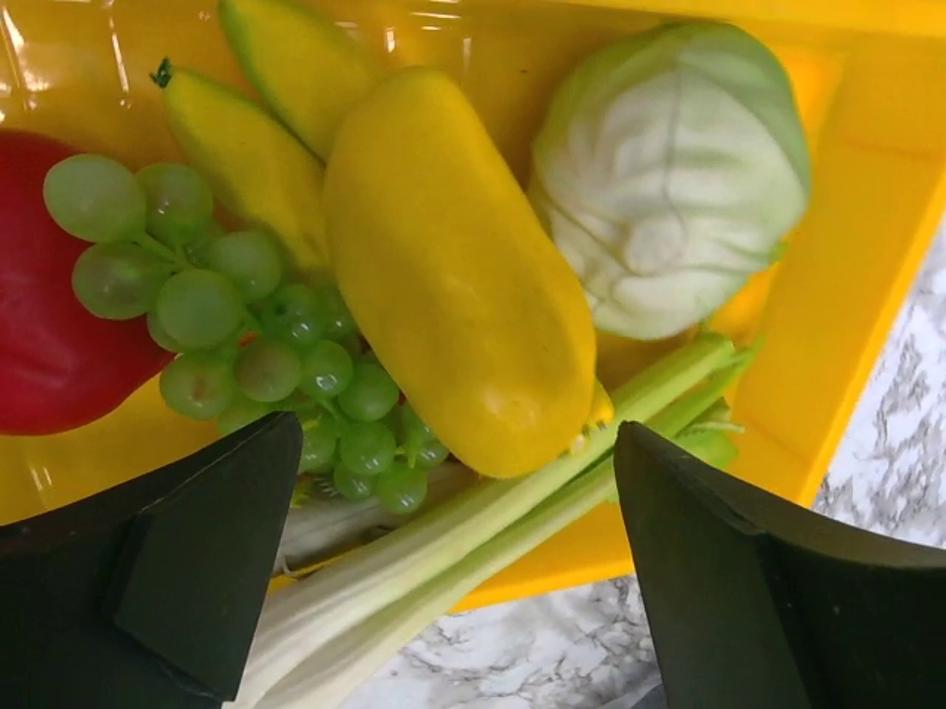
> Along the viewing direction, how far away is the pale green cabbage?
Options: 221 millimetres | 152 millimetres
152 millimetres
> left/right distance from the fingertips to the yellow tray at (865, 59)
Options: 165 millimetres left | 165 millimetres right
165 millimetres right
> How far is the red tomato from where the picture was taken?
Options: 147 millimetres | 248 millimetres
147 millimetres
> Along the approach vector, what's the offset from the TCP to the yellow tray?
Options: 162 millimetres | 35 millimetres | 75 millimetres
162 millimetres
> is the red tomato more right than the gripper fingers
Options: No | Yes
No
